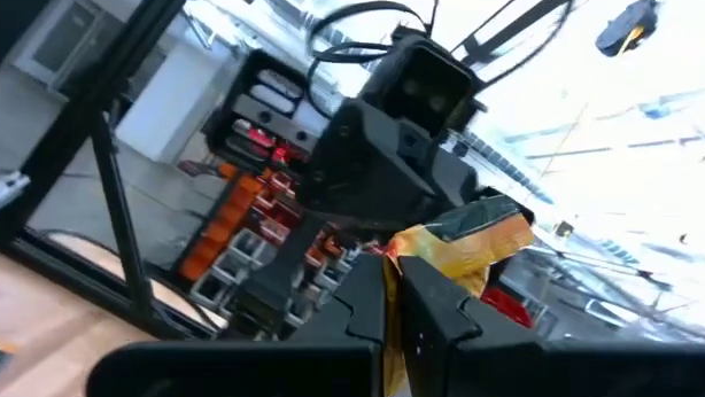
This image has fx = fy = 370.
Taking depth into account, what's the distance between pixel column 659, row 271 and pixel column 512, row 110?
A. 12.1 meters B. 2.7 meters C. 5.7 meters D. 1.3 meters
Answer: B.
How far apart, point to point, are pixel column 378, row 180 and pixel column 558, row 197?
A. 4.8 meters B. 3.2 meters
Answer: A.
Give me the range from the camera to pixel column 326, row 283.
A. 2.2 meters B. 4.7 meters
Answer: A.
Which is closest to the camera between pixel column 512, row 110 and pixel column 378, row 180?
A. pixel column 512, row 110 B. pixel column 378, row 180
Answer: B.
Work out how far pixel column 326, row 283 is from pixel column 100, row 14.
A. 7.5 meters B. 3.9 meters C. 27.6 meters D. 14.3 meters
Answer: B.
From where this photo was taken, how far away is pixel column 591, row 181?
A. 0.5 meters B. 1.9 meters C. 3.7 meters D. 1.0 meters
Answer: C.
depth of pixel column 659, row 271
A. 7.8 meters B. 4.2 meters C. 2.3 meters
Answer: B.
